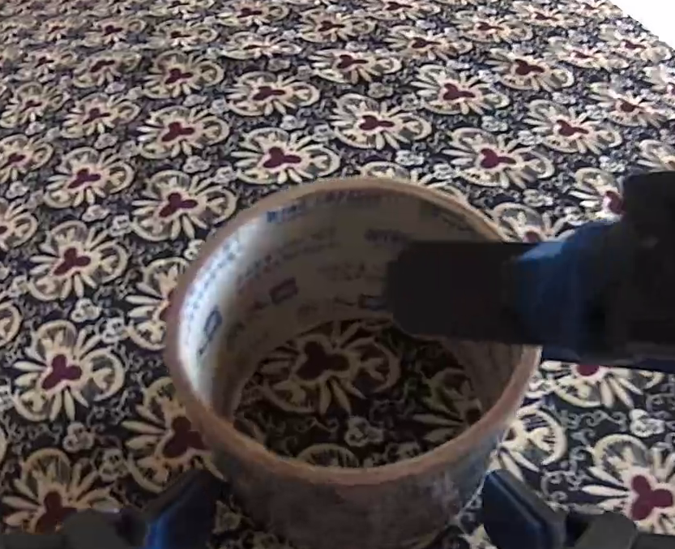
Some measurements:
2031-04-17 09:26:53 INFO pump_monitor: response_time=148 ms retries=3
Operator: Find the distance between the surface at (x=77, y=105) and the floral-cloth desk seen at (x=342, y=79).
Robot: Estimated: 138 millimetres.
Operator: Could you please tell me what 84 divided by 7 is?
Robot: 84 divided by 7 is 12.
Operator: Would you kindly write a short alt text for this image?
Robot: A hollow cardboard-like ring stands on a dark floral-patterned cloth, surrounded by dark gripper fingers.
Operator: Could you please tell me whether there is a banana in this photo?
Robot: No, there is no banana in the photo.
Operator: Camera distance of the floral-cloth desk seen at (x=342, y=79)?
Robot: It's 283 millimetres away.
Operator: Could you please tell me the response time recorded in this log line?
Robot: 148 ms
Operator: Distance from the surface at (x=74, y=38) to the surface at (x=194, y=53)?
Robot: I get 105 millimetres.
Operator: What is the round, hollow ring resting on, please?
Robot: A floral-patterned cloth
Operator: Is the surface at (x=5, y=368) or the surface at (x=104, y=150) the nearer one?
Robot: The surface at (x=5, y=368) is closer.
